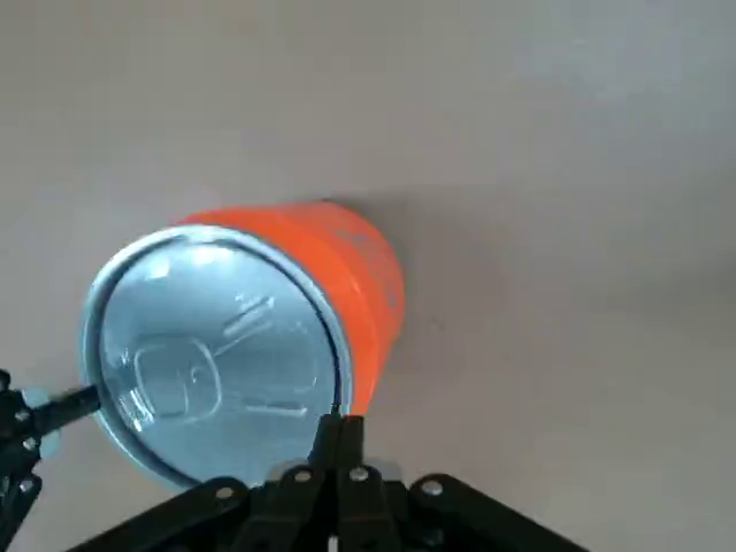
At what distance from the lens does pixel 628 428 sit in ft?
1.379

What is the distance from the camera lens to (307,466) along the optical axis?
0.115m

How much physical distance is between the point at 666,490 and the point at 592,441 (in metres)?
0.084

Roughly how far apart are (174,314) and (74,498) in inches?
18.68

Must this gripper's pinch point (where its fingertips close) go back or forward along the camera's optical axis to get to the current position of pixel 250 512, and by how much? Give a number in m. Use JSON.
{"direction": "back", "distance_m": 0.054}

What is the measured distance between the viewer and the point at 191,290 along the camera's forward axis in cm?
24.0

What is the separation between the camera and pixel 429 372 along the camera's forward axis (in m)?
0.442

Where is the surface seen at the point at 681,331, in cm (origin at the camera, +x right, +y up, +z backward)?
(28.0, -4.8, -39.7)

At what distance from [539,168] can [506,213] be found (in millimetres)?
48

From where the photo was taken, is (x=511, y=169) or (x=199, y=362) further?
(x=511, y=169)

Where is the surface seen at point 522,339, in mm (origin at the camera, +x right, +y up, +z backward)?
(145, -59, -421)

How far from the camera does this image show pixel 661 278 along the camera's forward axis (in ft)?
1.285

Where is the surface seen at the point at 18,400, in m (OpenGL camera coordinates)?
(-0.171, -0.060, -0.216)

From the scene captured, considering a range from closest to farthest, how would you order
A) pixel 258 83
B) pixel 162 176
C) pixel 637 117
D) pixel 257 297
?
1. pixel 257 297
2. pixel 637 117
3. pixel 258 83
4. pixel 162 176

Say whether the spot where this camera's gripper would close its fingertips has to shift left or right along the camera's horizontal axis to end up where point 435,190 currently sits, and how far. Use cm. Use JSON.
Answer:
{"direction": "right", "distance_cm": 6.9}

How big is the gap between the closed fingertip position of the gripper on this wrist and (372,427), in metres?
0.324

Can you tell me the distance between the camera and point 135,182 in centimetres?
45.9

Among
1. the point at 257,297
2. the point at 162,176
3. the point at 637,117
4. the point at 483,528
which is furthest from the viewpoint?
the point at 162,176

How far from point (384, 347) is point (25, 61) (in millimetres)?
476

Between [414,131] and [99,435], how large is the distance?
1.635 ft

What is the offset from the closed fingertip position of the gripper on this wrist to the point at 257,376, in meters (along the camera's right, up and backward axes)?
(-0.053, 0.000, -0.089)

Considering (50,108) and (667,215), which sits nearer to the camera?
(667,215)

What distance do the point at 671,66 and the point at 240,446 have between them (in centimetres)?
43.3

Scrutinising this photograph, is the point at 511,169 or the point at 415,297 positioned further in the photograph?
the point at 415,297

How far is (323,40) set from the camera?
1.321 feet

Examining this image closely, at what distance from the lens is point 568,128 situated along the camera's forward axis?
38.2 cm

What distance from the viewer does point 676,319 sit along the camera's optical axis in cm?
39.6
